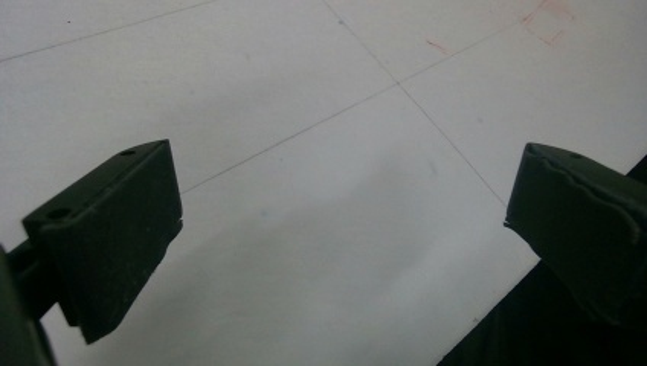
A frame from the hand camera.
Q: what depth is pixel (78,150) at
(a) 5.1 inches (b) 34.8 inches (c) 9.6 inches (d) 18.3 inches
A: a
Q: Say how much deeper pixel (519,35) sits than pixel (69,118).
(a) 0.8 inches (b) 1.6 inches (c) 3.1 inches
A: c
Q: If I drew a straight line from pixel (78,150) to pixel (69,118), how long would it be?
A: 0.6 inches
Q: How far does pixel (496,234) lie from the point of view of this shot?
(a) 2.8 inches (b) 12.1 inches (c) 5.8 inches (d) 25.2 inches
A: c
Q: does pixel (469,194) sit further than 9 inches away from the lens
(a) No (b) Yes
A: a
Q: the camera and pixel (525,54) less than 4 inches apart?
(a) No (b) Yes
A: a
